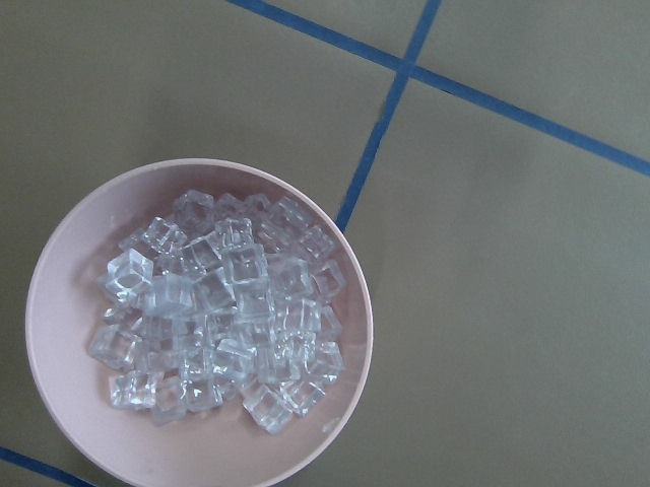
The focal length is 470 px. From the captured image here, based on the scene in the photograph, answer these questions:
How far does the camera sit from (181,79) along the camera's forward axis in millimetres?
355

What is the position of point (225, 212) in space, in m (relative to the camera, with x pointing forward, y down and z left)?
(0.315, -0.020, 0.067)

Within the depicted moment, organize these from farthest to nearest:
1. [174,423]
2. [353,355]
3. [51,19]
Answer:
1. [51,19]
2. [174,423]
3. [353,355]

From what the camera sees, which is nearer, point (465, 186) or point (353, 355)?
point (353, 355)

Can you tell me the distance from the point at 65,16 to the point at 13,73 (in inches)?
2.31

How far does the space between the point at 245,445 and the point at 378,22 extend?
31.8 centimetres

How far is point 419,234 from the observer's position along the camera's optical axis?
36.3 centimetres

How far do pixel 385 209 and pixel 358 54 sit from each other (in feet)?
0.39

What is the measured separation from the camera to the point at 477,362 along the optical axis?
0.37 m

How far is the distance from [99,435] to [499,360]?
11.40 inches

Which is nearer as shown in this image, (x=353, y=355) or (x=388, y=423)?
(x=353, y=355)

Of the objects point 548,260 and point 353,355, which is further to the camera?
point 548,260

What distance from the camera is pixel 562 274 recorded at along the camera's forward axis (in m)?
0.36

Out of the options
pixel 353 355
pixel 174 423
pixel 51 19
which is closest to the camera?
pixel 353 355

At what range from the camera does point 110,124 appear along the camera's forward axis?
0.36 m

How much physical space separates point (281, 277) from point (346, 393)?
0.08m

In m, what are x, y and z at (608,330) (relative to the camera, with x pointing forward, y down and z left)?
(0.368, 0.069, -0.222)

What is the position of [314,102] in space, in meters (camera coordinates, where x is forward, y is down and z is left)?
(0.356, -0.106, 0.009)

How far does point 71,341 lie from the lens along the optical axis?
0.30 m

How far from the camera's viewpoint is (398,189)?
1.184ft

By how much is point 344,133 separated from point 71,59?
0.21 m

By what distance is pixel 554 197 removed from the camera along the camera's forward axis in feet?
1.19

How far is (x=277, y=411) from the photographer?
0.32m
